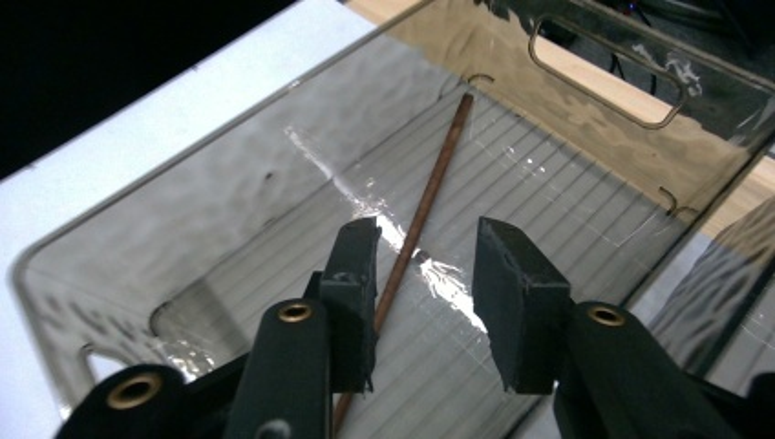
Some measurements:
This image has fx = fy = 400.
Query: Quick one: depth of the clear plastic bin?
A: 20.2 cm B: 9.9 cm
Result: A
